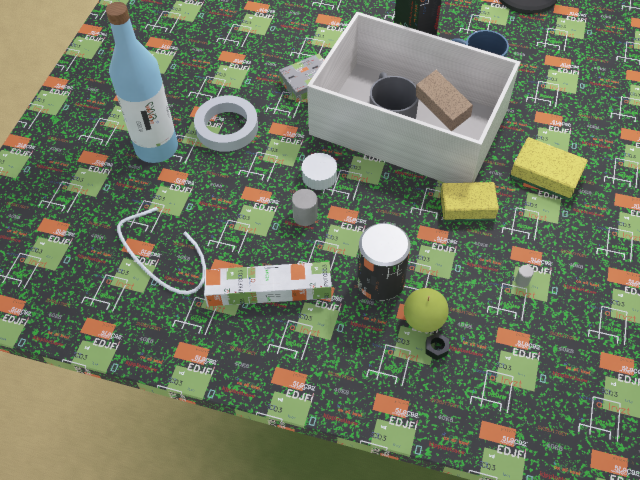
- What's the camera's distance to the sponge at pixel (548, 168)?
- Around 4 ft.
- Check whether the distance from the camera to the surface at (12, 385) exceeds 10 ft. True or false?
- false
- Find out if the box at pixel (267, 284) is farther than 2.7 ft from the camera
True or false?
- true
